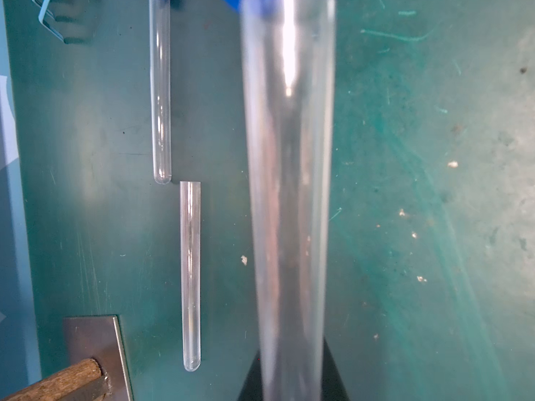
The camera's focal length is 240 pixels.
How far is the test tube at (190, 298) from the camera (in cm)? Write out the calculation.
Real size ≈ 14.9 cm
Edge pixels: (190, 181), (190, 371)
Size in pixels = 371 - 181 = 190 px
Depth = focal length × real size / size in pixels = 240 × 14.9 / 190 = 18.8 cm
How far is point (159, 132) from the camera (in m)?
0.210
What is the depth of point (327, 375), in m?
0.077
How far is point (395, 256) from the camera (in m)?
0.130
